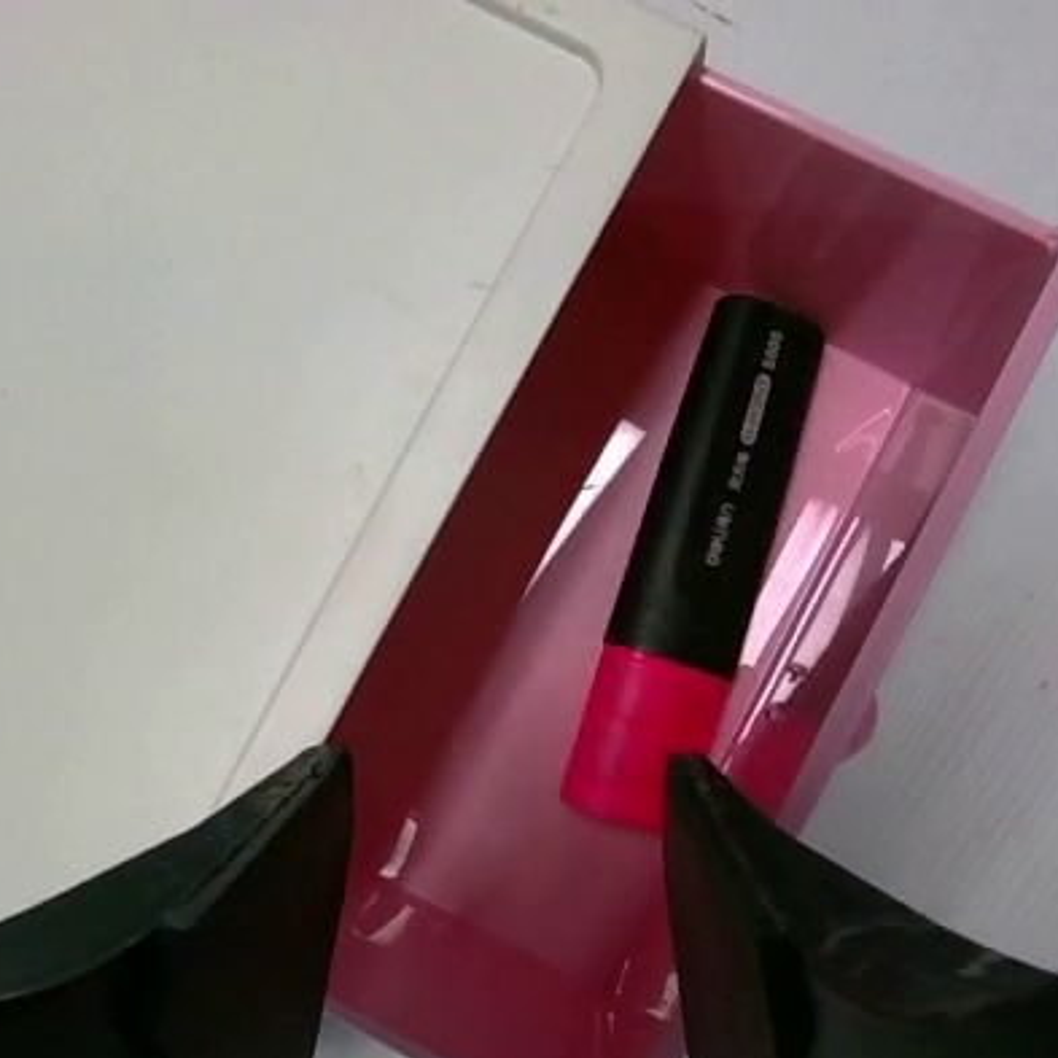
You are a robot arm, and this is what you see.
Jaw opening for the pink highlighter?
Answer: 2.6 cm
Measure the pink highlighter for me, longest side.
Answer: 11.0 cm
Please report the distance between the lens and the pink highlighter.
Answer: 20.6 cm
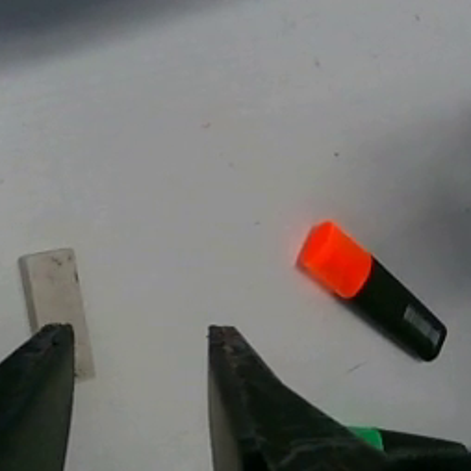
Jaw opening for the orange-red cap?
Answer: 3.7 cm
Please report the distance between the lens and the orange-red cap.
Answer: 35.7 cm
